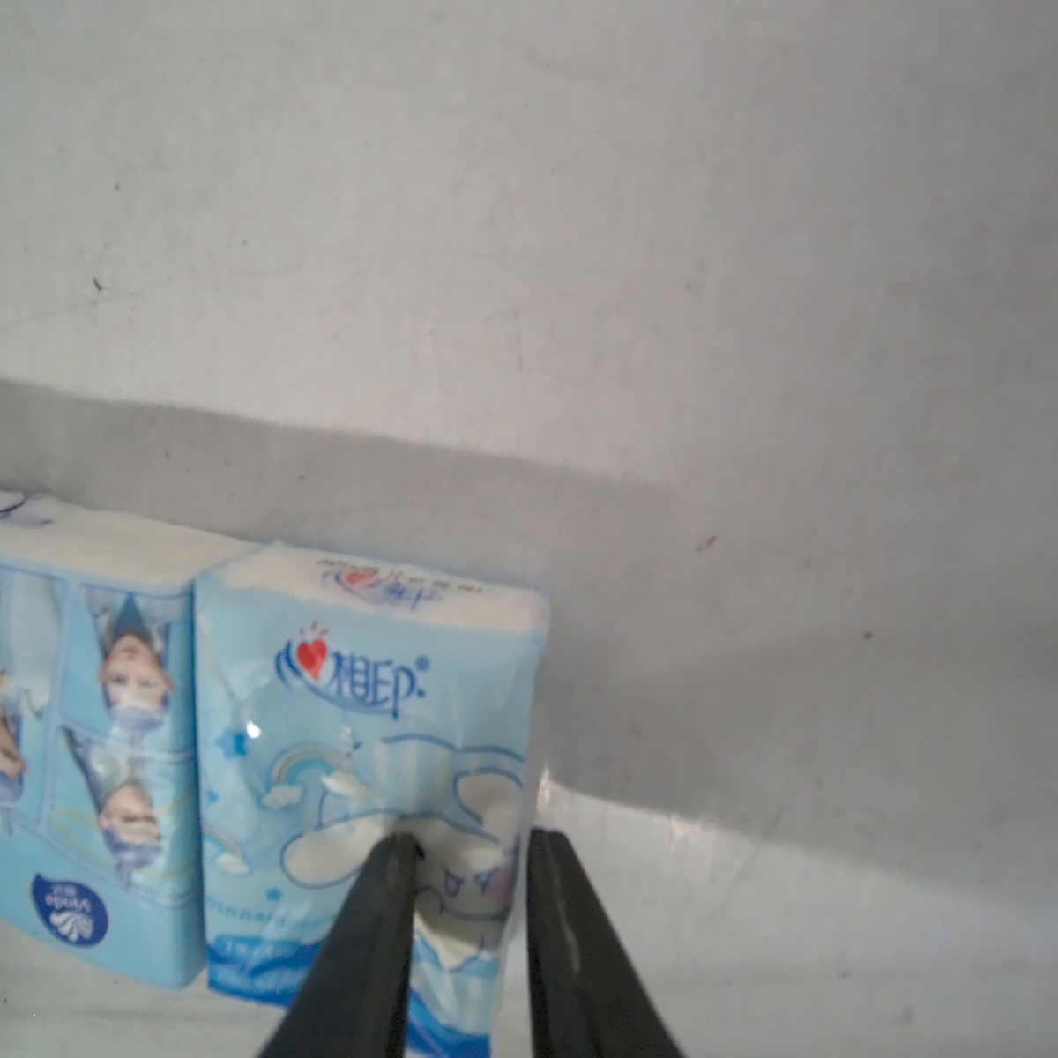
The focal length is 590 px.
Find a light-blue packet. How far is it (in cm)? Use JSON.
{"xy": [361, 666], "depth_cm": 8.3}
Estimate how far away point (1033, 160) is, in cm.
7.3
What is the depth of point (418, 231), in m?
0.09
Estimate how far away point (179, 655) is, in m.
0.09
